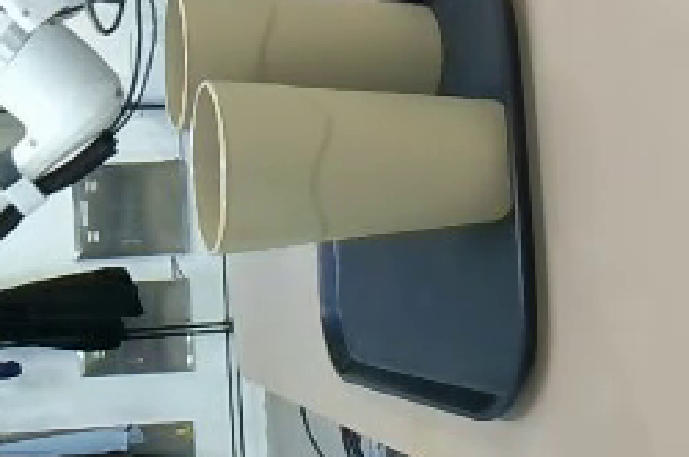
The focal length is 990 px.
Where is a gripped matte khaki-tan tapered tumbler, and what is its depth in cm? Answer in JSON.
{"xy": [293, 163], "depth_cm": 45.6}
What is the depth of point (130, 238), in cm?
432.1
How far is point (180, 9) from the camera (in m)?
0.542
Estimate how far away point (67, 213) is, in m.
4.268
